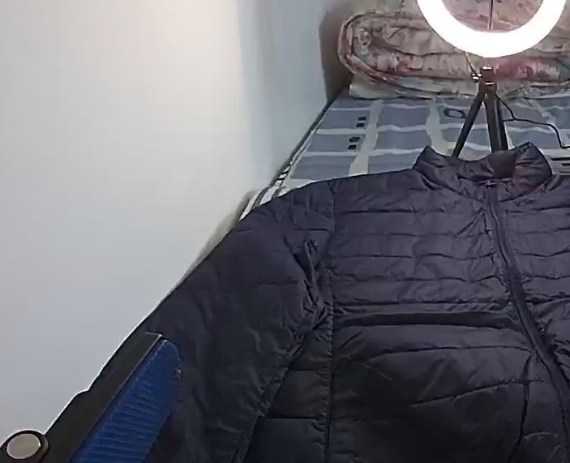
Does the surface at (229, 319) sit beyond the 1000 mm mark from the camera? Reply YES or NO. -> NO
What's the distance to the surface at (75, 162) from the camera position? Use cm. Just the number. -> 43.0
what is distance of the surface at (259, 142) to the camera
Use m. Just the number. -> 0.907
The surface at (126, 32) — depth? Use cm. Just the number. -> 48.0
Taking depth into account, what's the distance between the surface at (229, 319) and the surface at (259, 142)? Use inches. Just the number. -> 17.4
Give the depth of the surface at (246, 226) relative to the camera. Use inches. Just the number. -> 27.7
